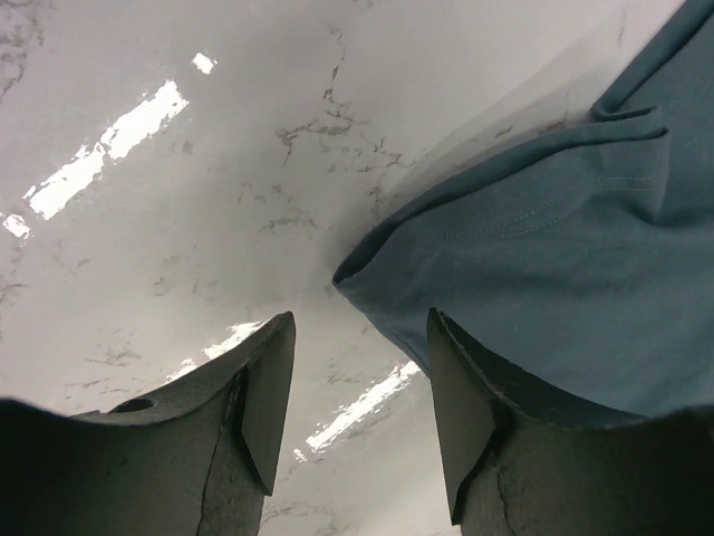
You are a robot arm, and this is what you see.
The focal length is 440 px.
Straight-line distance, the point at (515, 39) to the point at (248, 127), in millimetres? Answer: Roughly 95 millimetres.
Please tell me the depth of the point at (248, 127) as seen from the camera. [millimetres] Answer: I'd estimate 136 millimetres.
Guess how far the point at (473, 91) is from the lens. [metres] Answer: That's 0.150 metres.
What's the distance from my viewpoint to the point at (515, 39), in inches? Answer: Its depth is about 5.8 inches.
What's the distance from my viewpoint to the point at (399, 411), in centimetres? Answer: It's roughly 19.1 centimetres from the lens.
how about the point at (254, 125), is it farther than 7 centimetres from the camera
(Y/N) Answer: Y.
